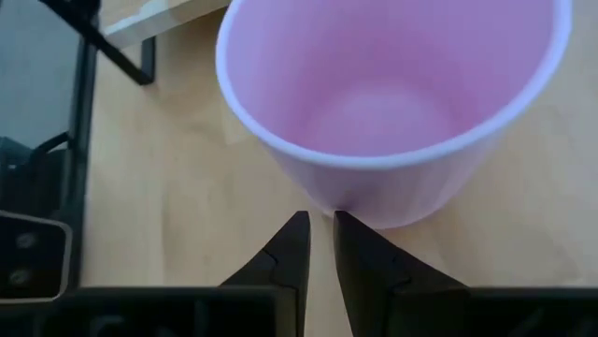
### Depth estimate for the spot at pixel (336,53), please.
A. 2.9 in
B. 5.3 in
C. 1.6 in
B

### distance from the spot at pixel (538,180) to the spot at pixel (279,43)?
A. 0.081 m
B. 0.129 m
B

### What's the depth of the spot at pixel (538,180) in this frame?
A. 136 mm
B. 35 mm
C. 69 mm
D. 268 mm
A

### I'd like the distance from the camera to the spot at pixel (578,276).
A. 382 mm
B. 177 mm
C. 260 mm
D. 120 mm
D

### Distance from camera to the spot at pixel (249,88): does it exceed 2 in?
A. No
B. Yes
B

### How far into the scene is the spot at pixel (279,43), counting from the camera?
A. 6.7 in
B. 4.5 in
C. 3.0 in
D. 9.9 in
B

